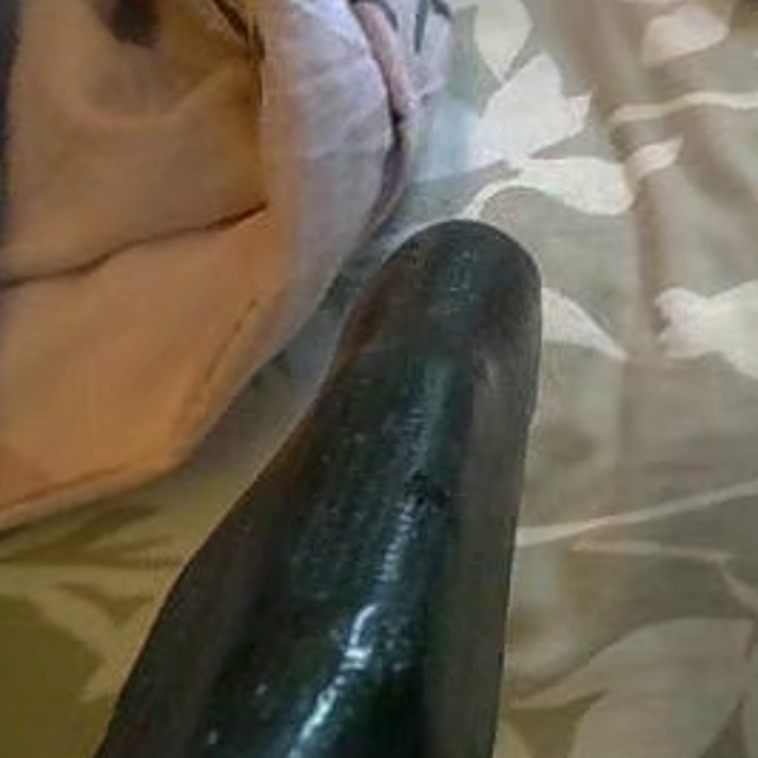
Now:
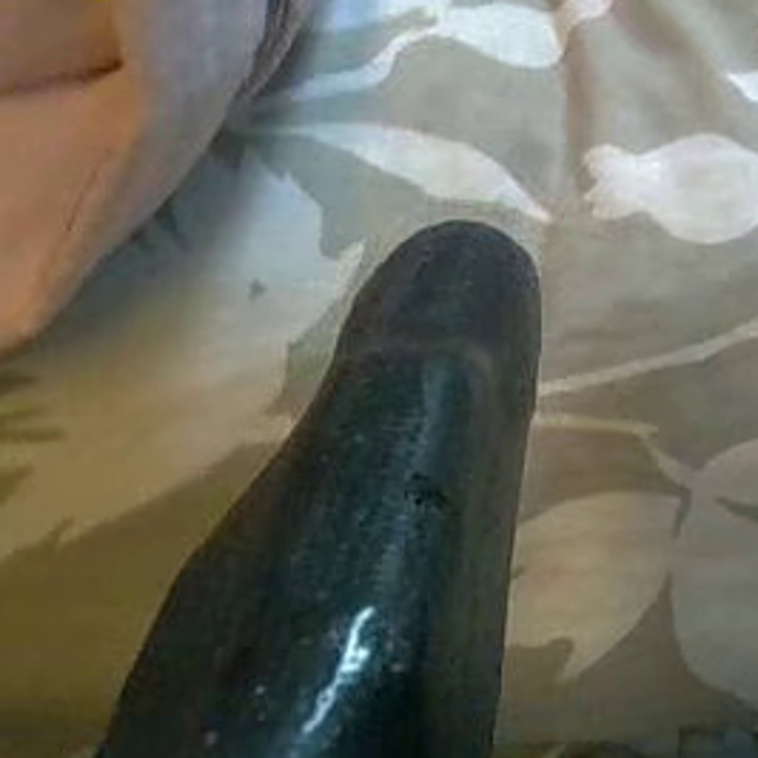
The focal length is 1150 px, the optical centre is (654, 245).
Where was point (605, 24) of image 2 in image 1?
[672, 174]
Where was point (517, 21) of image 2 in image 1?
[591, 171]
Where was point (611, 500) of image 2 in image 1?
[687, 625]
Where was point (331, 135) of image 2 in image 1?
hidden
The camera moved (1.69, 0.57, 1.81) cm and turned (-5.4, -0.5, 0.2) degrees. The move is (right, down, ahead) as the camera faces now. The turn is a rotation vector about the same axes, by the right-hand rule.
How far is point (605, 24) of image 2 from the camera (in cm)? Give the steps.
In image 1: (672, 174)
Lens distortion: small
Corrected for the turn = (672, 174) rotated by (5.4, 0.5, -0.2) degrees = (682, 64)
Parallax in x = 682 - 605 = 77 px
Pixels from centre = 682 - 654 = 28 px
Depth = (focal length * move right - pixels from centre * move ahead) / parallax = (1150 * 1.69 - 28 * 1.81) / 77 = (1943.5 - 50.68) / 77 = 1892.82 / 77 = 24.6 cm
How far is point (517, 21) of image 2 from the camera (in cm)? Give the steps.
In image 1: (591, 171)
Lens distortion: small
Corrected for the turn = (591, 171) rotated by (5.4, 0.5, -0.2) degrees = (600, 61)
Parallax in x = 600 - 517 = 83 px
Pixels from centre = 600 - 654 = -54 px
Depth = (focal length * move right - pixels from centre * move ahead) / parallax = (1150 * 1.69 - (-54) * 1.81) / 83 = (1943.5 - (-97.74)) / 83 = 2041.24 / 83 = 24.6 cm
